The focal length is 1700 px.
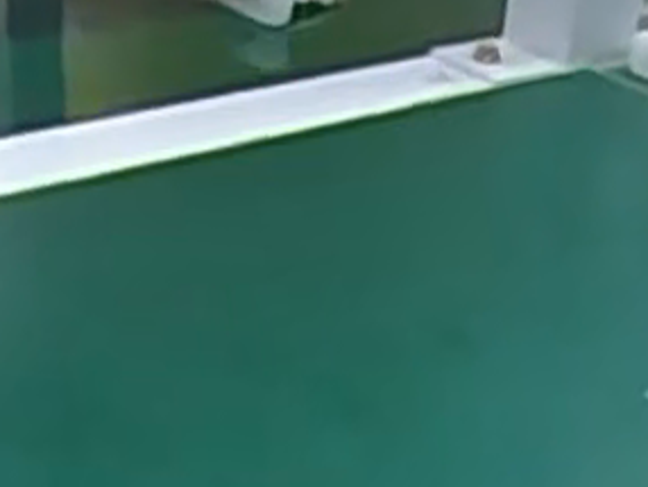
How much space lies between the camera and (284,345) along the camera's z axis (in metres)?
0.452

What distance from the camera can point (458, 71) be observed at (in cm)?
64.5

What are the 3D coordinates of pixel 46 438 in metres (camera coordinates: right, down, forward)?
(-0.065, 0.045, 0.396)

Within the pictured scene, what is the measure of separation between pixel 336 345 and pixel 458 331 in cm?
3.9

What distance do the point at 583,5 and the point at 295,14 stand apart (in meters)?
0.149

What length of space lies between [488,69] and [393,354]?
8.73 inches

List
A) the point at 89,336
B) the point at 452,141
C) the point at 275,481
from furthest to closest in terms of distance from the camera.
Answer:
the point at 452,141
the point at 89,336
the point at 275,481

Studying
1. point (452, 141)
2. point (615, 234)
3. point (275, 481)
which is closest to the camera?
point (275, 481)

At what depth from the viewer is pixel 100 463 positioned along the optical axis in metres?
0.391

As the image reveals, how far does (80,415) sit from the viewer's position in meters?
0.405

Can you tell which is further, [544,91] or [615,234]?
[544,91]

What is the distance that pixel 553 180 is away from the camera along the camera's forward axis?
0.576 metres

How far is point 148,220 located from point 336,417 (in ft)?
0.379

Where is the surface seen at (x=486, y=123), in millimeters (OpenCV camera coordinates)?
(59, -44, 622)

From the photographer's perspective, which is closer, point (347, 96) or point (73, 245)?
point (73, 245)

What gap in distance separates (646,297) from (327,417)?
0.406 ft

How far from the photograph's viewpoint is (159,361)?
0.432m

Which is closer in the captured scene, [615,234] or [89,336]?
[89,336]

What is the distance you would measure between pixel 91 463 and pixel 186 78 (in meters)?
0.358

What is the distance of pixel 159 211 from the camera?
514 mm

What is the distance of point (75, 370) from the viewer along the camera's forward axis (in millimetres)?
425

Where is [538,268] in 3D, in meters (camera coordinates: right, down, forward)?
(0.065, 0.008, 0.515)

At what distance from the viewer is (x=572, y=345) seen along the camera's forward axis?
471mm
